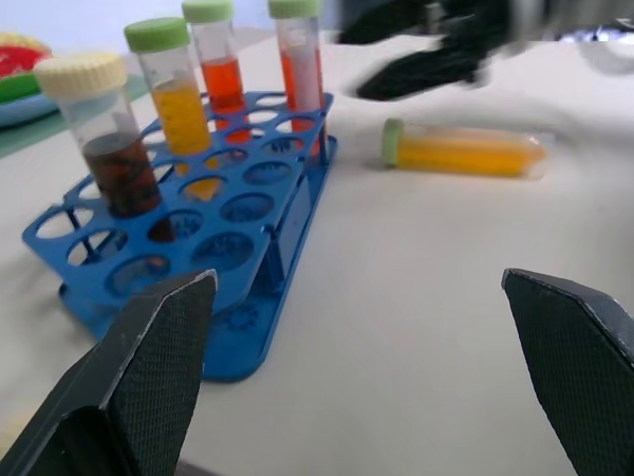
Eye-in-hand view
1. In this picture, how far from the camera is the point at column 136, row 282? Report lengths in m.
0.189 m.
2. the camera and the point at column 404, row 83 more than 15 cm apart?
yep
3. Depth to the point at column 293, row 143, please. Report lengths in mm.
It's 273 mm away.
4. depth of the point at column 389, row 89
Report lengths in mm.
Somewhere near 307 mm.
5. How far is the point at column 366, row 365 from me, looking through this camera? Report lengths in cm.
Roughly 18.2 cm.
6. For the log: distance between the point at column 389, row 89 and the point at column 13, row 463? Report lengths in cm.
I'd say 30.4 cm.
